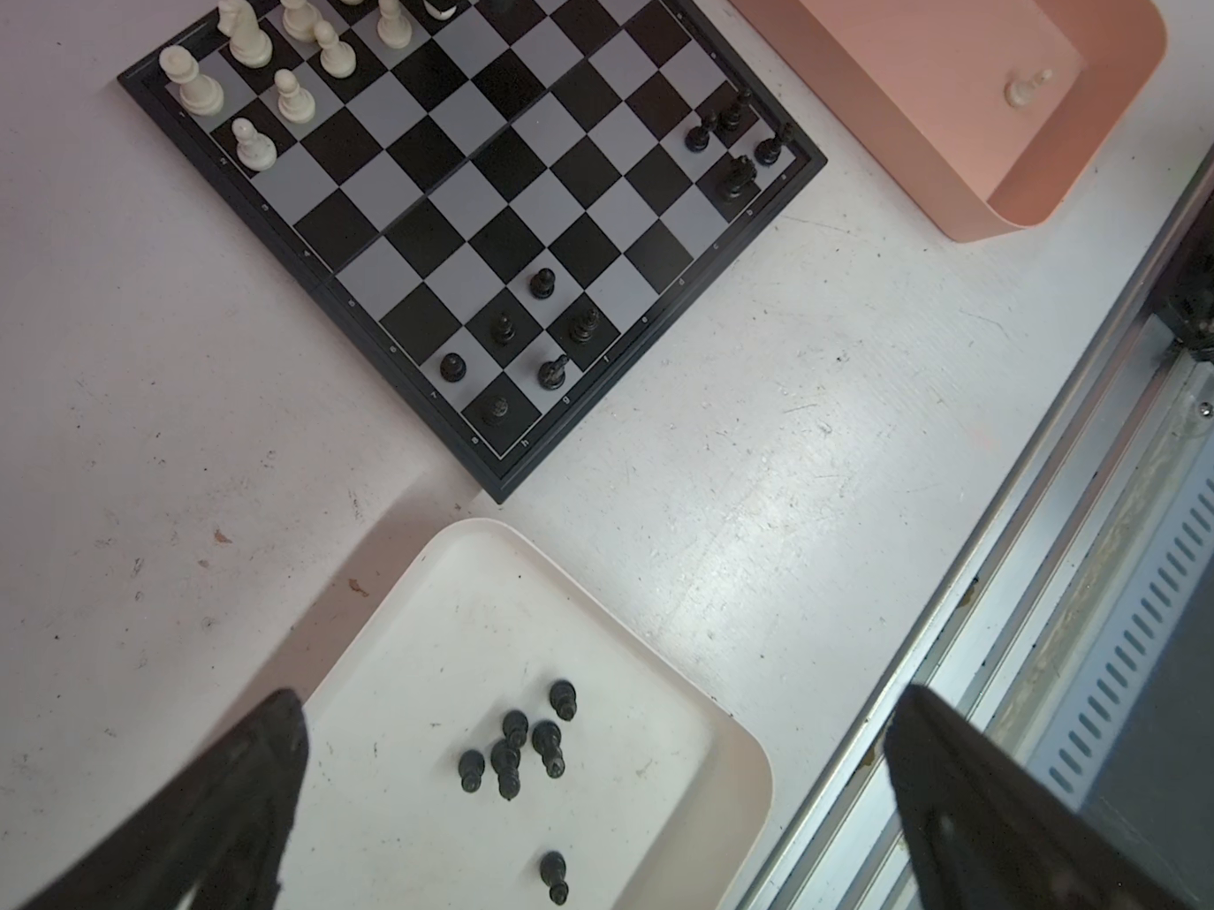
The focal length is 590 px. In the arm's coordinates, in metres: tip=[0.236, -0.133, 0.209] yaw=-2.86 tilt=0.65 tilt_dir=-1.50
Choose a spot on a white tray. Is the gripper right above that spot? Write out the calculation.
White tray: at (439, 633)
Where the gripper would land: (520, 578)
Offset right in the image ≈ -0.038 m
Offset up in the image ≈ -0.022 m
Image right, in the arm's axes = (cos(yaw), sin(yaw)) = (cos(-2.86), sin(-2.86)) = (-0.961, -0.278)
Image up, in the arm's axes = (-sin(yaw), cos(yaw)) = (0.278, -0.961)
Move = offset right × image right + offset up × image up = -0.038 × (-0.961, -0.278) + (-0.022) × (0.278, -0.961) = (0.030, 0.032) m
Target = tip + move = (0.236, -0.133) + (0.030, 0.032) = (0.266, -0.101) m
Length of the move = √(0.030² + 0.032²) = 0.044 m
Lined up (within 0.02 m)? 0.044 ≥ 0.02, so no
